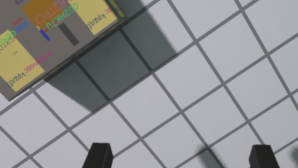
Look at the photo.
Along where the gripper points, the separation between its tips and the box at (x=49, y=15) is 2.5 inches.
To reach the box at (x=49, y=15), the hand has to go left.
